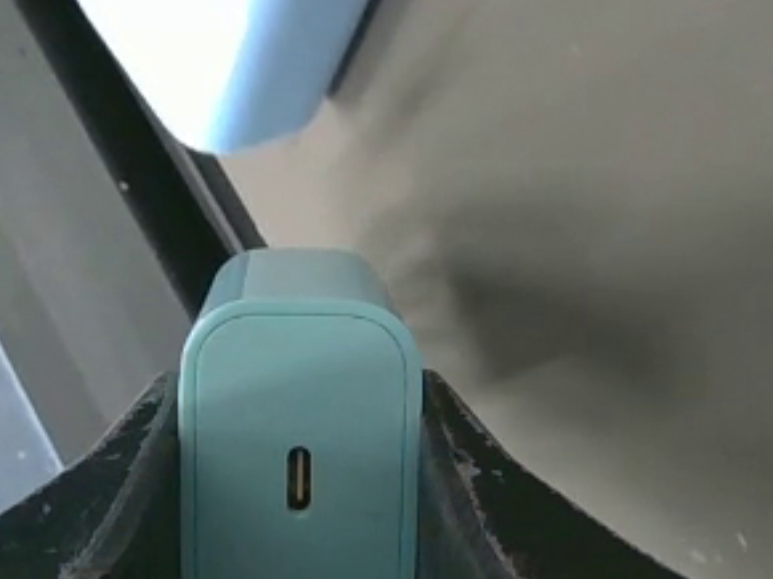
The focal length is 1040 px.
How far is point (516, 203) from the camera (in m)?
0.140
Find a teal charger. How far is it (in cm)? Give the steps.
Location: (298, 375)
Edge pixels: (181, 450), (418, 450)
Apparent size = 418 − 181 = 237 px
Physical size ≈ 2.7 cm
Distance from the camera = focal length × physical size / apparent size = 1040 × 2.7 / 237 = 11.8 cm
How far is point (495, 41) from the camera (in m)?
0.133
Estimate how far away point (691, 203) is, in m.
0.118
